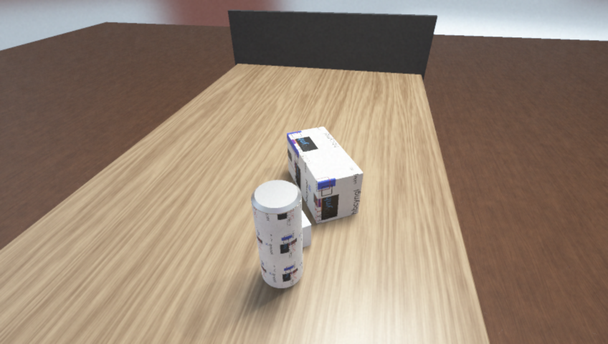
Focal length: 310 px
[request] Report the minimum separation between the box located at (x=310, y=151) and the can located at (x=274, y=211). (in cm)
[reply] 7.1
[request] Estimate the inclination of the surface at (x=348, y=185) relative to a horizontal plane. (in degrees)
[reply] 90
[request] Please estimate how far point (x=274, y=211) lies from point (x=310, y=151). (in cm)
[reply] 20.0
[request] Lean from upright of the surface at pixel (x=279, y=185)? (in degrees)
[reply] 90
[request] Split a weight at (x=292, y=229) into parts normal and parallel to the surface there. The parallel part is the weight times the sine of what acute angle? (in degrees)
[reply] 90
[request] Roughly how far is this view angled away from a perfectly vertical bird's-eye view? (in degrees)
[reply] 54
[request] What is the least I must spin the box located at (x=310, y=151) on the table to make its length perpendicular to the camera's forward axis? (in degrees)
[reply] 71
